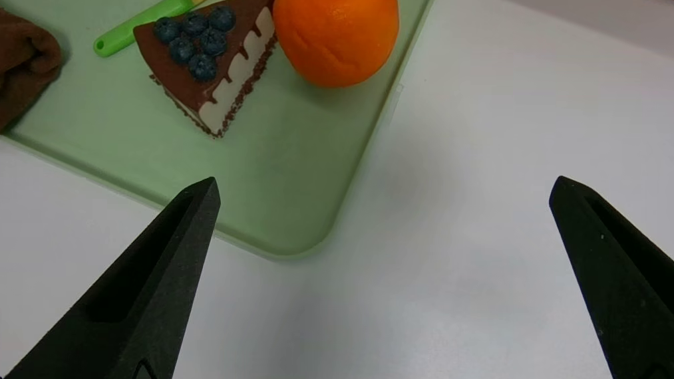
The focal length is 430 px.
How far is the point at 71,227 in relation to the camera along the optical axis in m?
0.29

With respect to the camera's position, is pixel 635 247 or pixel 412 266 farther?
pixel 412 266

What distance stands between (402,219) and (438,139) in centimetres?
5.9

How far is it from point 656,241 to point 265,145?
260mm

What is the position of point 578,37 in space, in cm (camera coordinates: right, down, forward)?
(16.5, -10.4, 29.5)

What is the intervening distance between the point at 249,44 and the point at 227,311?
6.60 inches

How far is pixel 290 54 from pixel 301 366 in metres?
0.19

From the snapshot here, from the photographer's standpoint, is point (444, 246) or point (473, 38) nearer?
point (444, 246)

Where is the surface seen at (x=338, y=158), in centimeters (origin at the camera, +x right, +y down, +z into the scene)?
(0.1, -2.0, 28.8)

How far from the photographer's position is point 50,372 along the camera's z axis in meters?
0.07

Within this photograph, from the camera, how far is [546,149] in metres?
0.28

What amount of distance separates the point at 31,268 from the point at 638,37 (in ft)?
1.44

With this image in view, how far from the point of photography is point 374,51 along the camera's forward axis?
0.25 metres

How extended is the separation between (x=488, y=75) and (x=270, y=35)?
0.487 feet

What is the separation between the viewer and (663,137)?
0.28m

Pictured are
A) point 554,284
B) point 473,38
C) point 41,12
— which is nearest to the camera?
point 554,284

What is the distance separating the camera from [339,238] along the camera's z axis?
0.919ft

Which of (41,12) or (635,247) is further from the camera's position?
(41,12)

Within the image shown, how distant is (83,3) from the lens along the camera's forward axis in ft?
1.05

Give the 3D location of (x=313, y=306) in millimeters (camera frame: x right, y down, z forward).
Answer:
(-15, 75, 273)

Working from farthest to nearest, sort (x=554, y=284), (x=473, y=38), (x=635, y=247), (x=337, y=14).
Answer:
1. (x=473, y=38)
2. (x=554, y=284)
3. (x=337, y=14)
4. (x=635, y=247)

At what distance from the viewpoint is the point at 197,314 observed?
10.90 inches

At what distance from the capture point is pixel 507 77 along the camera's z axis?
0.960ft
